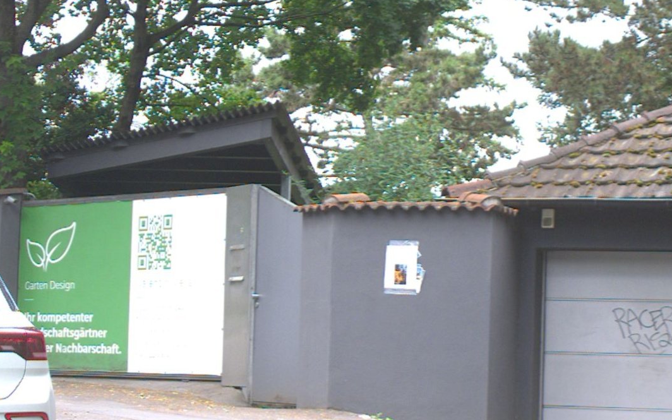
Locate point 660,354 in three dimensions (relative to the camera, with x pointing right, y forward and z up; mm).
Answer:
(2992, 20075, -1321)

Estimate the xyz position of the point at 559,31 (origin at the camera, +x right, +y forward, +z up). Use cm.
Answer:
(315, 3077, 250)

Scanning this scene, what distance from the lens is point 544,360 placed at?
66.0 feet

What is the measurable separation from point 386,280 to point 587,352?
2112 millimetres

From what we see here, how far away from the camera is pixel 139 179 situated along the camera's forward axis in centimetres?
2614

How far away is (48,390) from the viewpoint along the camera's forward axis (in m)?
9.76

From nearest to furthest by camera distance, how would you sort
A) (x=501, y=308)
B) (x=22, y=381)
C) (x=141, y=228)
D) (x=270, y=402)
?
(x=22, y=381) < (x=501, y=308) < (x=270, y=402) < (x=141, y=228)

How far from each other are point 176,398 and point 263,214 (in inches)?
82.7

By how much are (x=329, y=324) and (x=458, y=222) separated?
160cm

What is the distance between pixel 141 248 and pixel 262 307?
90.9 inches

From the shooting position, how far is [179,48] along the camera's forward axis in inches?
1222

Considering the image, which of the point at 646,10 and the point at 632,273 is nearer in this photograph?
the point at 632,273

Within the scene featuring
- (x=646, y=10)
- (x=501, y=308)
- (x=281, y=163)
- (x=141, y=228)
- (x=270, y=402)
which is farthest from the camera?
(x=646, y=10)

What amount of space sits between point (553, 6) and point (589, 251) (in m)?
13.1

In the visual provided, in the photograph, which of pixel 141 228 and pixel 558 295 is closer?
pixel 558 295

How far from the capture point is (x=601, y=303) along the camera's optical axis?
66.6 ft

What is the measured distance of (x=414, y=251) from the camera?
1956 cm

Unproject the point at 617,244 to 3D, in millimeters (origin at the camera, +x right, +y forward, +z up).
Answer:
(2588, 20003, -314)

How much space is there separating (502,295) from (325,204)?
4.42m

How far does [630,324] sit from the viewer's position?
20179 millimetres

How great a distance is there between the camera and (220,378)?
22.2 m

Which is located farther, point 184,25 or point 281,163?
point 184,25

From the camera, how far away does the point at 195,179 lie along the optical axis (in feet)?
85.5
